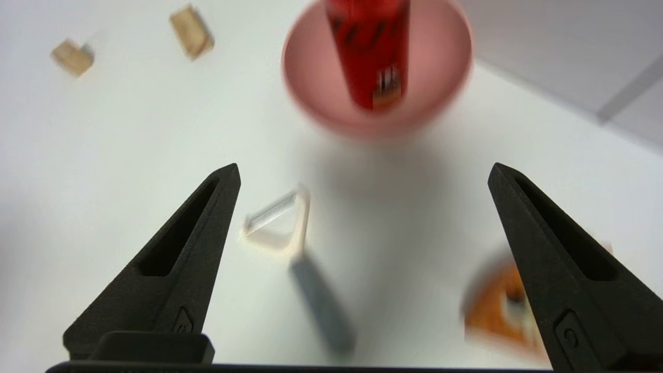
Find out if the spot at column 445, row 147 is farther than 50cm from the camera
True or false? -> False
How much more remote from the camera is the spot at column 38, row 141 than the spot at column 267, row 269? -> 8.9cm
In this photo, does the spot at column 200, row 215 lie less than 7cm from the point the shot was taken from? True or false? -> False
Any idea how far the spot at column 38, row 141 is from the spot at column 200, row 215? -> 43.9cm
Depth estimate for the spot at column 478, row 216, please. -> 29.4cm
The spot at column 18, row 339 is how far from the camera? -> 31.9cm
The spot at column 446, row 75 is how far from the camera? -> 30.2cm
